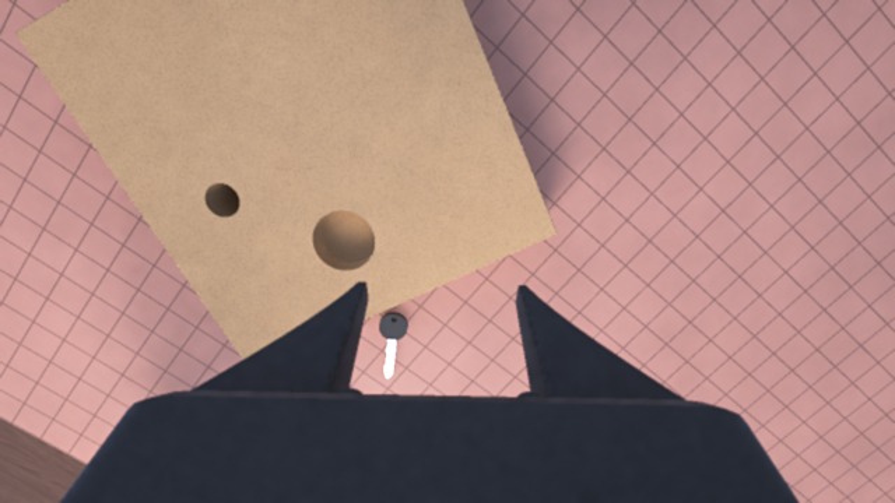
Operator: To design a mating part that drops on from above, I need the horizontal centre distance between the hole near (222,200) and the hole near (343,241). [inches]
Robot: 2.7 inches
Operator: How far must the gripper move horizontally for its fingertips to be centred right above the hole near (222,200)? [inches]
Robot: 4.8 inches
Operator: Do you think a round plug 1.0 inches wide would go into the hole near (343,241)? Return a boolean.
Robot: True
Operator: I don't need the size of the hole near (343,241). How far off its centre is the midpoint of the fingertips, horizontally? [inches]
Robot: 2.2 inches
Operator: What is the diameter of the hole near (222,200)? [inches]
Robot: 0.8 inches
